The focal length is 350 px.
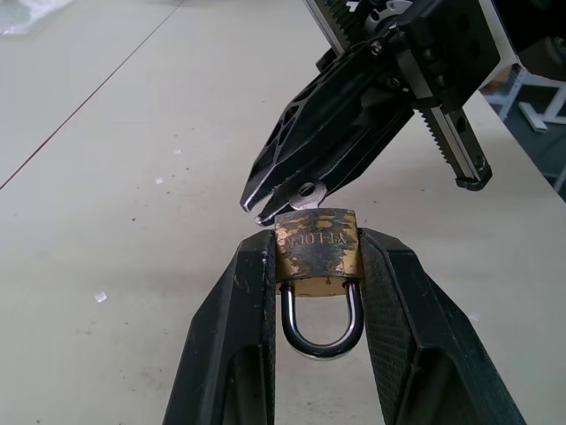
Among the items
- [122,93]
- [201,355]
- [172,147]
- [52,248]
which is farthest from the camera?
[122,93]

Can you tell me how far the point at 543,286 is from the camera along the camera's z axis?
0.19 metres

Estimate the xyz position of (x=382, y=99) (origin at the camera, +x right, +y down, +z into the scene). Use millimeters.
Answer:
(37, -42, 130)

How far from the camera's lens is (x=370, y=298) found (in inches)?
3.41

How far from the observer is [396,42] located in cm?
11.5

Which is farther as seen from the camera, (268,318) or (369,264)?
(369,264)

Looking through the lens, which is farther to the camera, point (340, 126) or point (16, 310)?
point (16, 310)

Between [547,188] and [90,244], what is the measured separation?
1.039 feet

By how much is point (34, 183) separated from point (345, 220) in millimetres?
233

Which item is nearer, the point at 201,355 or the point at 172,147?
the point at 201,355

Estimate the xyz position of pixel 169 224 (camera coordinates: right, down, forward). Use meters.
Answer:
(-0.069, 0.007, 0.213)

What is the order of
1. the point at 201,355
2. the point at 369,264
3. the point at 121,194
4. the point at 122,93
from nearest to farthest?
the point at 201,355
the point at 369,264
the point at 121,194
the point at 122,93

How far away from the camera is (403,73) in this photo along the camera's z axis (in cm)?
12.2

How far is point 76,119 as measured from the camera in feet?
0.96

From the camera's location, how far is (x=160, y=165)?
0.834ft

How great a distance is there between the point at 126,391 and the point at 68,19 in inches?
20.11

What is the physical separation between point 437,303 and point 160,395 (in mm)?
128

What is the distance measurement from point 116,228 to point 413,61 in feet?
0.60

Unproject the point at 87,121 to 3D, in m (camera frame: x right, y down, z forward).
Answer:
(-0.164, -0.078, 0.292)

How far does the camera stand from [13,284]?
0.587ft

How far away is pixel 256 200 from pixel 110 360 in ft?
0.34

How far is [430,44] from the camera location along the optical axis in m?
0.11

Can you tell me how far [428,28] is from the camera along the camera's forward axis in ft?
0.36
